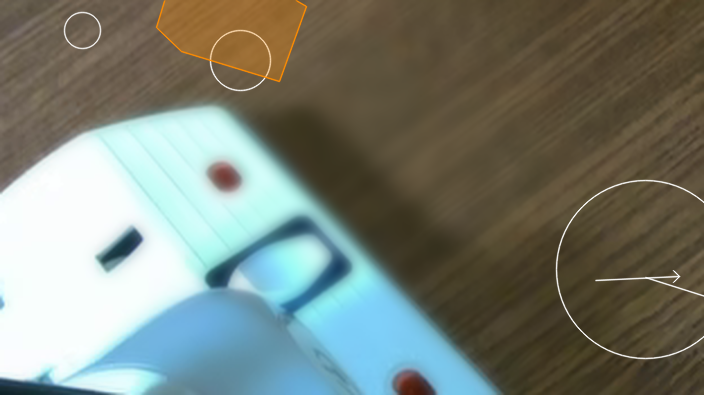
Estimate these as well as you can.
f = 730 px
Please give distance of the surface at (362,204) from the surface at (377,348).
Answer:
Taking depth into account, the surface at (362,204) and the surface at (377,348) are 4.1 cm apart.
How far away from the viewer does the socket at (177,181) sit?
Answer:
Measured from the camera, the socket at (177,181) is 14.0 cm away.
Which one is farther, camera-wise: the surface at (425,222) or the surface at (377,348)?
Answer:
Measured from the camera, the farther of the surface at (425,222) and the surface at (377,348) is the surface at (425,222).
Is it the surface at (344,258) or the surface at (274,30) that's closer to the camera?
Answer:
In the comparison between the surface at (344,258) and the surface at (274,30), the closer to the camera is the surface at (344,258).
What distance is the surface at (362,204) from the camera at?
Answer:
The z-distance from the camera to the surface at (362,204) is 15.2 cm.
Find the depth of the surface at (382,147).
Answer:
The camera depth at the surface at (382,147) is 15.5 cm.
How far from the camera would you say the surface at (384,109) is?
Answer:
In this image, the depth of the surface at (384,109) is roughly 15.9 cm.
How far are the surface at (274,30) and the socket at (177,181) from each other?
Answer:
Between the surface at (274,30) and the socket at (177,181), the distance is 5.3 cm.
